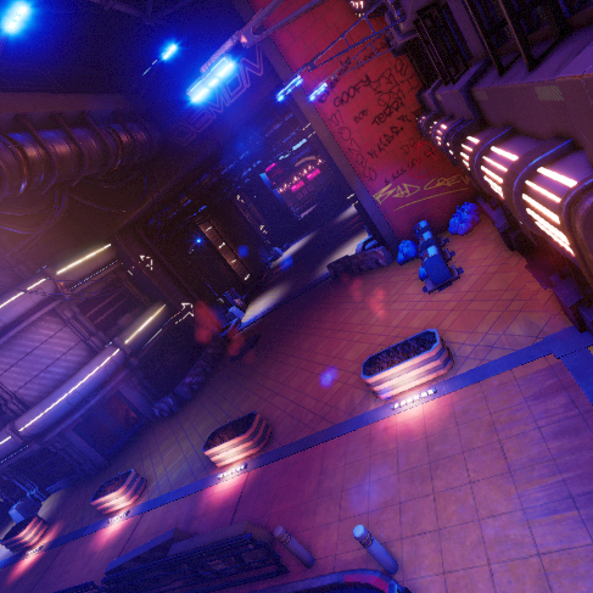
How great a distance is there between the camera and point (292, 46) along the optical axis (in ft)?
50.7

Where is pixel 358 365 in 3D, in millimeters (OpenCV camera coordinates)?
(2021, 2260, 12455)

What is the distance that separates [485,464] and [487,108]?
5965mm

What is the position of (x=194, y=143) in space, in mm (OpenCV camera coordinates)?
(-5009, -7519, 19639)

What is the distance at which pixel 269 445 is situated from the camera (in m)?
11.9

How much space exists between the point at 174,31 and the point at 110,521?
20625 millimetres

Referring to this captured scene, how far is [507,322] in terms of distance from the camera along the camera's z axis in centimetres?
967

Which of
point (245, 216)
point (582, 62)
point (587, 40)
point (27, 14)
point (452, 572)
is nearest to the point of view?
point (582, 62)

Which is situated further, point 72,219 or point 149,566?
point 72,219

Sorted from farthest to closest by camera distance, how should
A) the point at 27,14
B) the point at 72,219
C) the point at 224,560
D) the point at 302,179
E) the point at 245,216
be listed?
the point at 302,179 > the point at 245,216 > the point at 72,219 > the point at 27,14 > the point at 224,560

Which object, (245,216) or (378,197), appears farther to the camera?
(245,216)

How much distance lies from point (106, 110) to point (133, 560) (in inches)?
639

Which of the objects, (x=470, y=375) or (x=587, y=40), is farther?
(x=470, y=375)

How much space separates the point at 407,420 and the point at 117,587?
807 cm

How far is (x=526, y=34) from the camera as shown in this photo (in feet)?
15.7

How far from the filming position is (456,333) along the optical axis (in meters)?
10.6

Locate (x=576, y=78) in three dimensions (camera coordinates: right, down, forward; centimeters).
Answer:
(183, -142, 257)

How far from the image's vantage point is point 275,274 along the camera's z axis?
1302 inches

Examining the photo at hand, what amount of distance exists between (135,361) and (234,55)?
15.5 m

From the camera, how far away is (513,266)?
11579mm

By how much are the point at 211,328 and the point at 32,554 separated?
47.9 ft

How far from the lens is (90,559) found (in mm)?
13073

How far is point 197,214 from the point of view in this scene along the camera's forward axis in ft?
86.7
